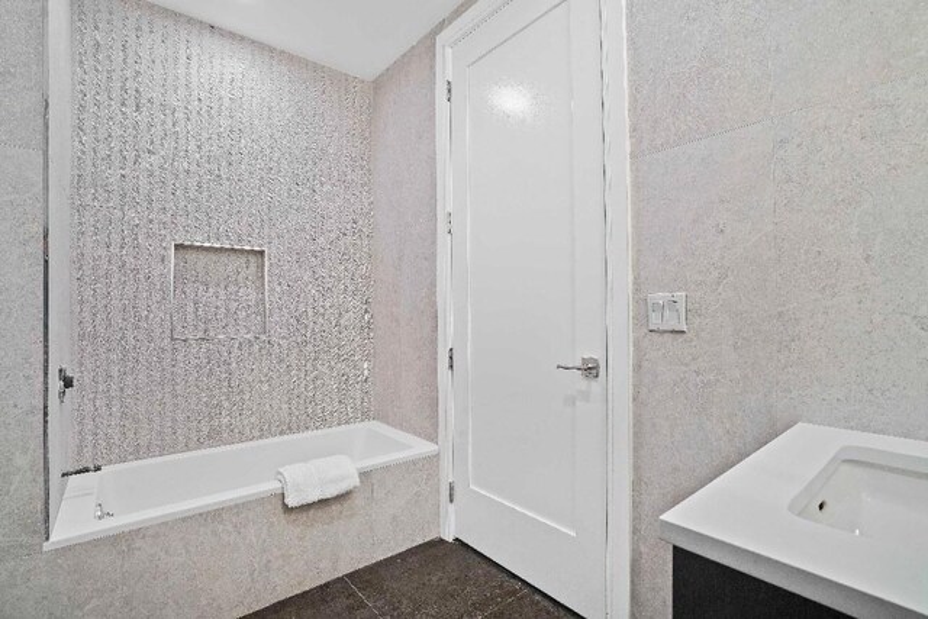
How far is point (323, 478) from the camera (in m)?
1.818
